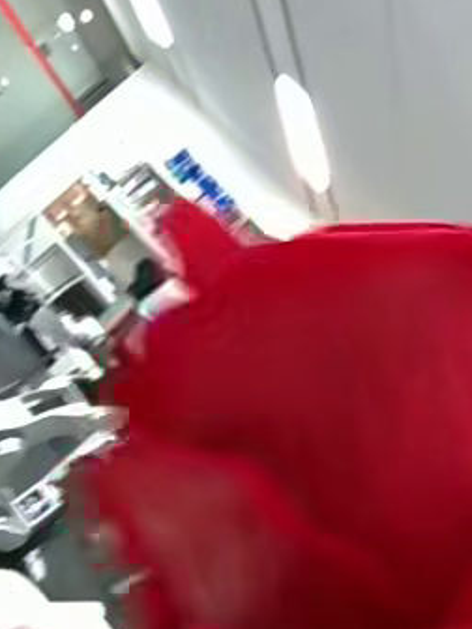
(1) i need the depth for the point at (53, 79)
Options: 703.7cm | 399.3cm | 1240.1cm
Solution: 703.7cm
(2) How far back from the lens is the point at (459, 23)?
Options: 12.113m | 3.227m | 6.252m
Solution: 3.227m
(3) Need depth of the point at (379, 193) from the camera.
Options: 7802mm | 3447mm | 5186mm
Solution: 5186mm
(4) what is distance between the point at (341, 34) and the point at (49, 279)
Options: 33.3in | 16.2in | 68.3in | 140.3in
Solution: 140.3in
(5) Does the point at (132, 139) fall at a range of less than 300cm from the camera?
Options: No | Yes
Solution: No
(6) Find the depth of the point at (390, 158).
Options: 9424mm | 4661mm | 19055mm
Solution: 4661mm
